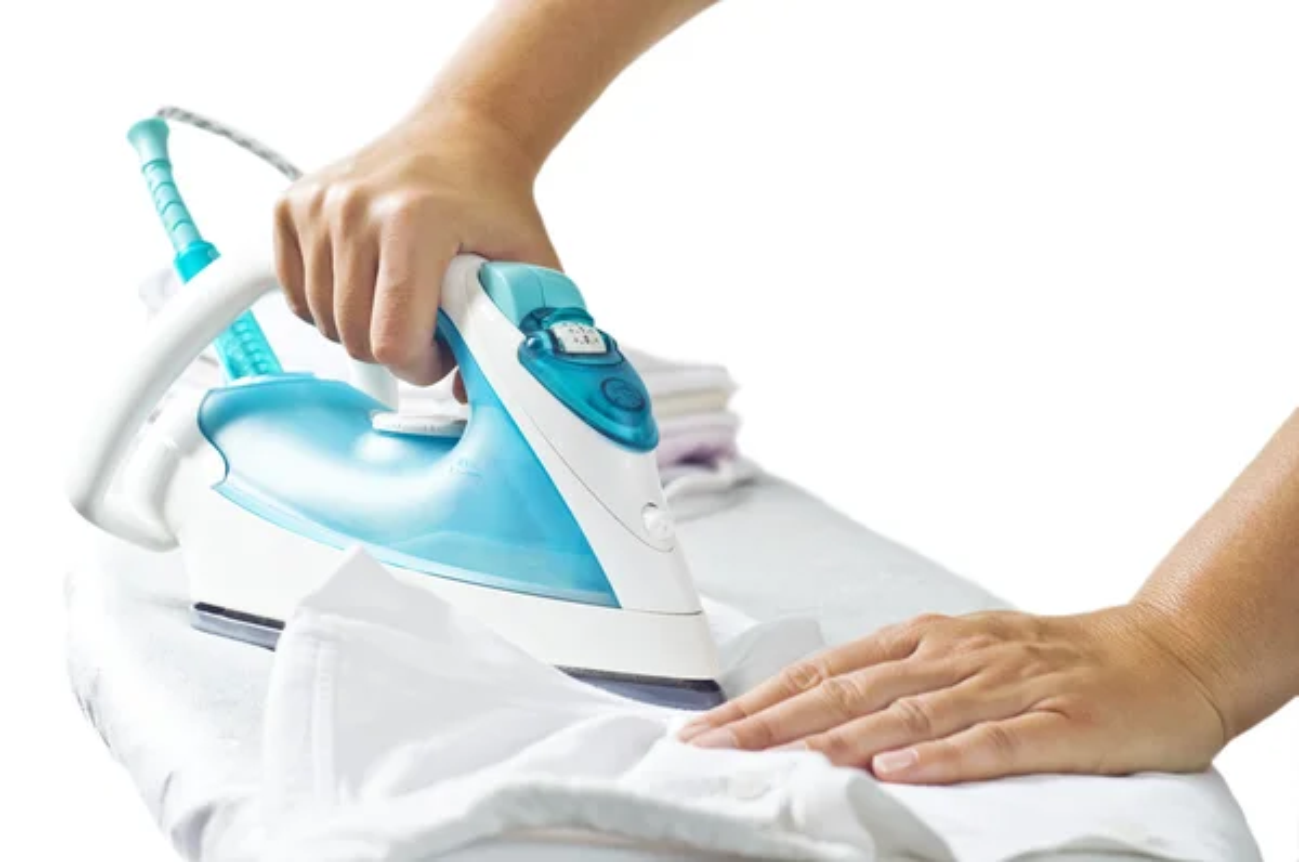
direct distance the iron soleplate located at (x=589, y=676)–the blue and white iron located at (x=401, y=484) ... 12.7 centimetres
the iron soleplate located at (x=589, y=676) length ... 21.1 centimetres
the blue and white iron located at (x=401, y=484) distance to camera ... 113.0 centimetres
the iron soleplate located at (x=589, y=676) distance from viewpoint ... 106.6 centimetres
